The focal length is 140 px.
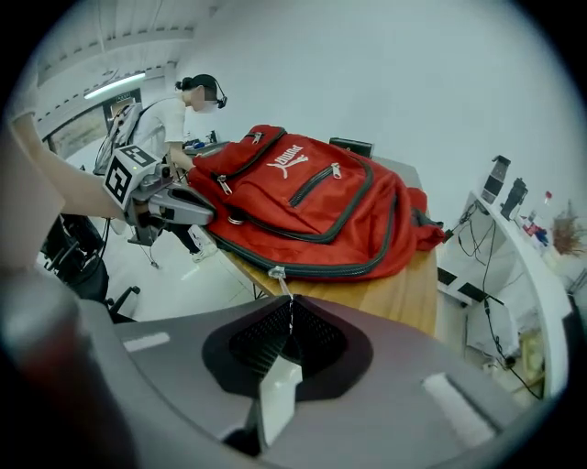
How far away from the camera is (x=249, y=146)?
0.829 feet

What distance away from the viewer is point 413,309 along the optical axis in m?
0.121

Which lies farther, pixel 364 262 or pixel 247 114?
pixel 247 114

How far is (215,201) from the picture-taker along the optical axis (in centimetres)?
22.1

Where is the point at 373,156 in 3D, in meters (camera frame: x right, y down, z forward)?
(0.489, -0.461, 0.724)

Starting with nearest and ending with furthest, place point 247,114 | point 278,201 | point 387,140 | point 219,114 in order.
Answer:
1. point 278,201
2. point 387,140
3. point 247,114
4. point 219,114

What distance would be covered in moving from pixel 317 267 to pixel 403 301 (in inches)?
4.56

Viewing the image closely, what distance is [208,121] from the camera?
1.521m

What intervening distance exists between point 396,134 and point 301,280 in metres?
0.959

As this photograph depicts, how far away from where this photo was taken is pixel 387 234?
0.169 m

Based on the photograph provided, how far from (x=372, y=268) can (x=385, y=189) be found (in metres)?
0.164

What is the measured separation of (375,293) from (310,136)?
1.122 meters

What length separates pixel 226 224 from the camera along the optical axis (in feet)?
0.681

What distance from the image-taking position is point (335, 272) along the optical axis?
0.140 meters

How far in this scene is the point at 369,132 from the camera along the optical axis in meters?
0.688

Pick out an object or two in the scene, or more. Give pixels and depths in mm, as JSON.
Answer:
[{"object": "dark main zipper", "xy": [348, 267], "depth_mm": 142}]

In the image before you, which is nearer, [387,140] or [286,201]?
[286,201]

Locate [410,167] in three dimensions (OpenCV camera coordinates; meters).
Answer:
(0.670, -0.370, 0.619)
